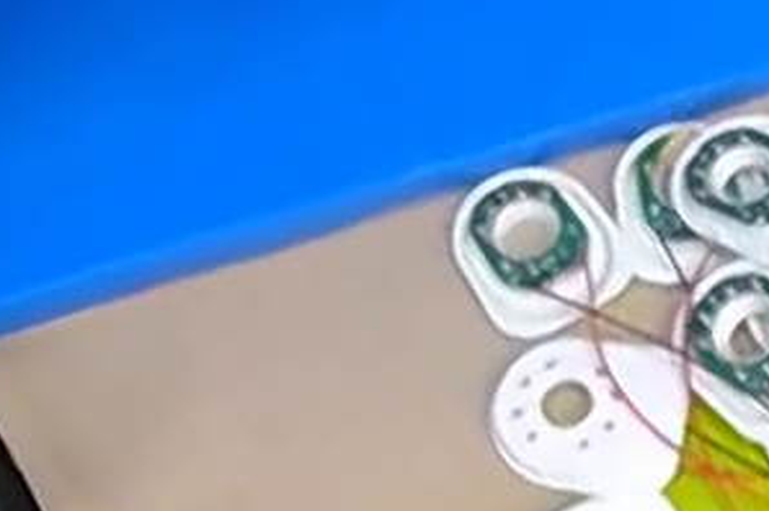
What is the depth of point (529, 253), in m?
0.458
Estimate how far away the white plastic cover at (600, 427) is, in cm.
42.4
